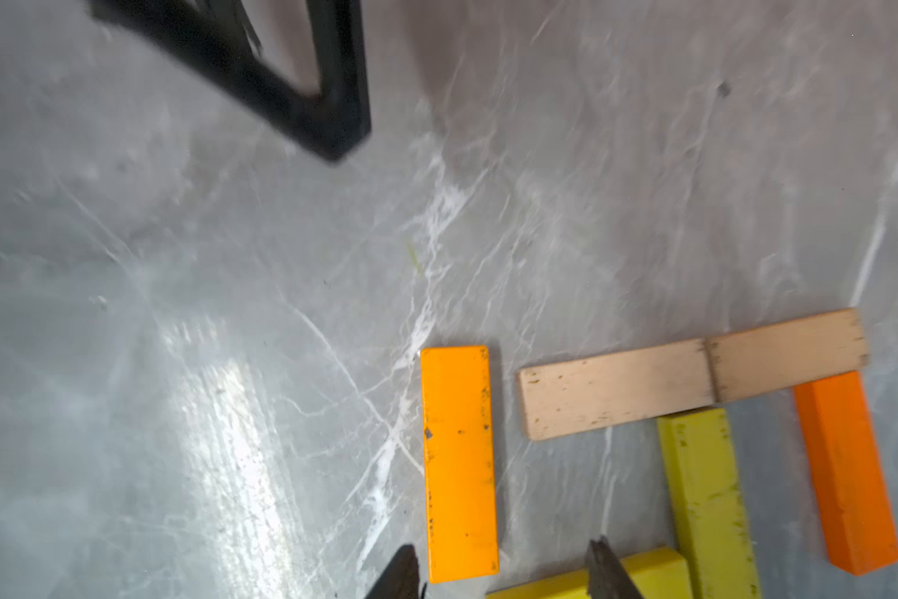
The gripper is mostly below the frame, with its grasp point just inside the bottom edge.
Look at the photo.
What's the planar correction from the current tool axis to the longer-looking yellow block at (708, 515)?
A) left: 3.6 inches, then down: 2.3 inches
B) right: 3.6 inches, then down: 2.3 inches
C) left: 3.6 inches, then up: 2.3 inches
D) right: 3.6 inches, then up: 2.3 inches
B)
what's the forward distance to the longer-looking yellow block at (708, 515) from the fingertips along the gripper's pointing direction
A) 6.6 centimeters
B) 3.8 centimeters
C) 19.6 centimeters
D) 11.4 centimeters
A)
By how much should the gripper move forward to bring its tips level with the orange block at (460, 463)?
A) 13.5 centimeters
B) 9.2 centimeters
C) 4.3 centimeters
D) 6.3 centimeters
D)
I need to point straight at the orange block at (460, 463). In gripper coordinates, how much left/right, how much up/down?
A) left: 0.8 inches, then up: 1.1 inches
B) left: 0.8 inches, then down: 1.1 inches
B)
